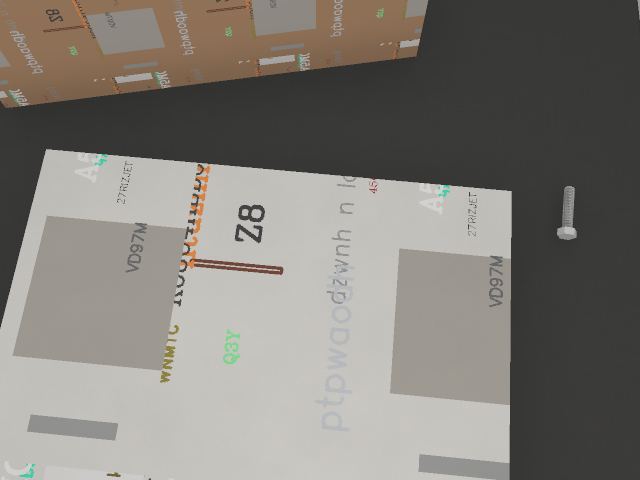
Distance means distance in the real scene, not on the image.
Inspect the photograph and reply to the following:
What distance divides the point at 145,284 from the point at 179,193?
0.045 metres

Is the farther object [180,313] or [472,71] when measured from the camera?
[472,71]

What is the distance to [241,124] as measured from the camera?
371 millimetres

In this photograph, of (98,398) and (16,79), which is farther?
(16,79)

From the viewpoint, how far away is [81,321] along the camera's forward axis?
316mm

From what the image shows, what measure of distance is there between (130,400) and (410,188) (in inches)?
6.07

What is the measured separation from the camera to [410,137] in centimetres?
36.8

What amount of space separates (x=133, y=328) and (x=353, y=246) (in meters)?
0.102

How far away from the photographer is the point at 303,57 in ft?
1.214

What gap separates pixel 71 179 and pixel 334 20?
0.470 ft

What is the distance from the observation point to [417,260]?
326 mm

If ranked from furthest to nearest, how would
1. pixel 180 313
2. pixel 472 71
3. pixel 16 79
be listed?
pixel 472 71 → pixel 16 79 → pixel 180 313

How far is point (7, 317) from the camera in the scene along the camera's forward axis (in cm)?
31.7

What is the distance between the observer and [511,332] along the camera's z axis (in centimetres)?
33.4

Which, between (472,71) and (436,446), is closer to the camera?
(436,446)

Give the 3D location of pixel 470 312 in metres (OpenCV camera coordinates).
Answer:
(0.065, 0.031, 0.318)

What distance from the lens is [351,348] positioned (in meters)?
0.313

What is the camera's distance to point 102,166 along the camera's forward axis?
34.2cm

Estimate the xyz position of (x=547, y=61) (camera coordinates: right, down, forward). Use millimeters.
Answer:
(119, -93, 384)

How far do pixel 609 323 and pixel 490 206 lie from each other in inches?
2.99

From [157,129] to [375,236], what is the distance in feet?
0.413

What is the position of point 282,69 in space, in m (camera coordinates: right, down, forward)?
(-0.019, -0.087, 0.377)

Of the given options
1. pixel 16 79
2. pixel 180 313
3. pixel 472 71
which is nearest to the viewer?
pixel 180 313
